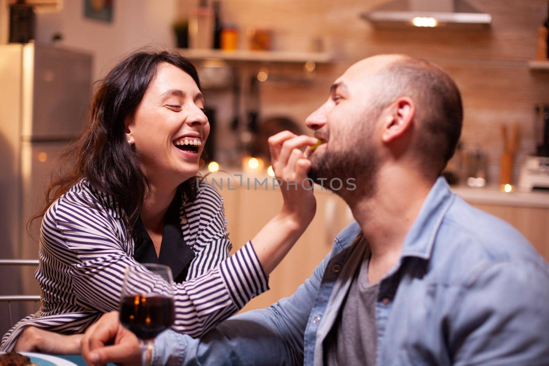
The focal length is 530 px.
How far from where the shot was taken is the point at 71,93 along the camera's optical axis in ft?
9.48

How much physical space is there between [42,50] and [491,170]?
2.81 metres

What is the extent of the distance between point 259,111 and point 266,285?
2.90m

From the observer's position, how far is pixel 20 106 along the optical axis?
254cm

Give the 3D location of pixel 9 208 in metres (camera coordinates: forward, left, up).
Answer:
(2.53, 1.27, -0.12)

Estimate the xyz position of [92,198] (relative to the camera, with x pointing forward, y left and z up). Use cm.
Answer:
(128, 44, -4)

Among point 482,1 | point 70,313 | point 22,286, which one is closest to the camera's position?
point 70,313

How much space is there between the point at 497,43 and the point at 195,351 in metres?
3.18

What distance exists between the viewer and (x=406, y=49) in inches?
141

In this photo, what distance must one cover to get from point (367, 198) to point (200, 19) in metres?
2.94

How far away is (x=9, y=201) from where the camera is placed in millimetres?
2533

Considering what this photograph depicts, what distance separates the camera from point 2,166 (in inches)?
101

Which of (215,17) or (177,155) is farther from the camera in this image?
(215,17)

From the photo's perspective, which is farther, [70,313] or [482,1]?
[482,1]

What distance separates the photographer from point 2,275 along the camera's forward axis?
2.54 meters

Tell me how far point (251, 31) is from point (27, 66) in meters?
1.64

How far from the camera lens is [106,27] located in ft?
11.6

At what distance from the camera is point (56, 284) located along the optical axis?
133cm

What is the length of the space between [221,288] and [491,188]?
268cm

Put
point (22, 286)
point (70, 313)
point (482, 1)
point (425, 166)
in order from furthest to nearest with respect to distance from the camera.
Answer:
point (482, 1)
point (22, 286)
point (70, 313)
point (425, 166)

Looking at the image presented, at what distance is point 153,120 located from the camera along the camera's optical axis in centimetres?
143

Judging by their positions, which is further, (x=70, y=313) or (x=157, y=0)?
(x=157, y=0)

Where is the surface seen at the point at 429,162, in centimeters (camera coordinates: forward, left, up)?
(103, -30, 4)
